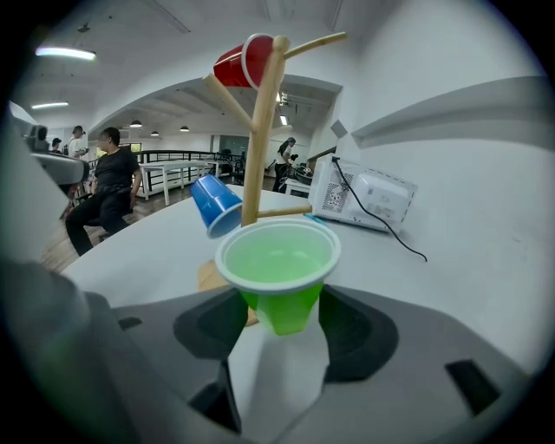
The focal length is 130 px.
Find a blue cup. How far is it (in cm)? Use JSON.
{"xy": [215, 202], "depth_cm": 15.0}
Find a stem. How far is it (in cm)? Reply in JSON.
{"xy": [257, 140], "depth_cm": 12.0}
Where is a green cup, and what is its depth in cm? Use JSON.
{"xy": [280, 269], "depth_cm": 9.4}
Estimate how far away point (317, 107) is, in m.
3.19
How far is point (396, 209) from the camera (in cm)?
42.7
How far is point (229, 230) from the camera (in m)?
0.18
